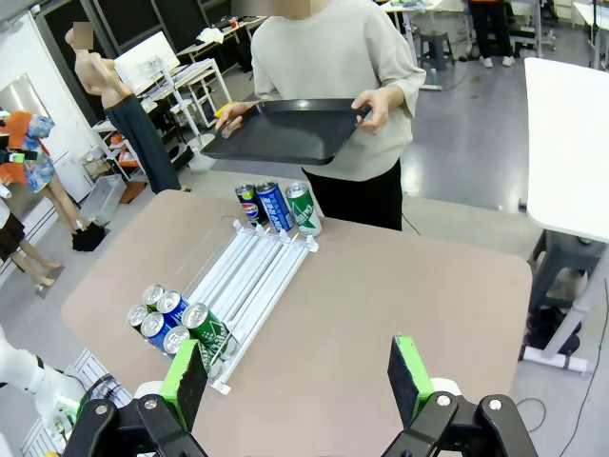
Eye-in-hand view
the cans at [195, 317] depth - 0.55 metres
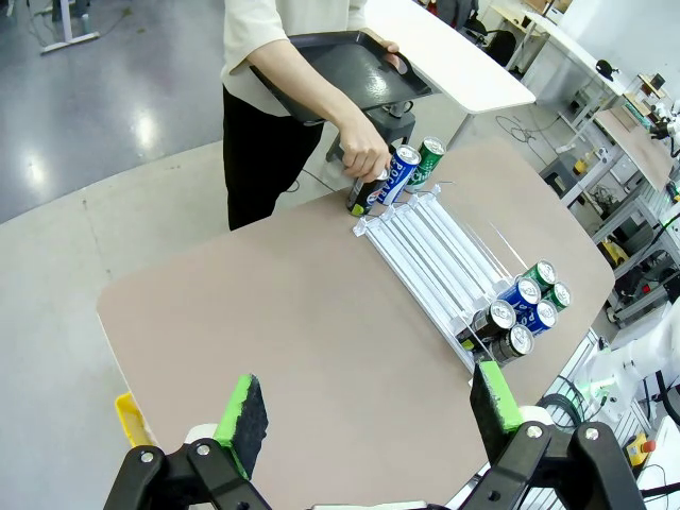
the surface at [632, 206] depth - 1.72 metres
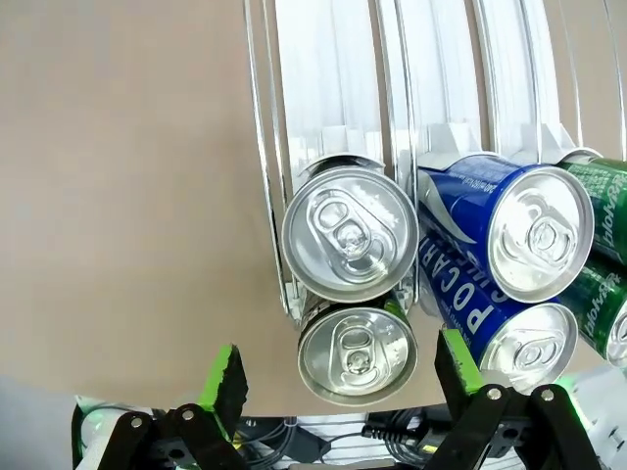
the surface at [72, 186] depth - 0.26 metres
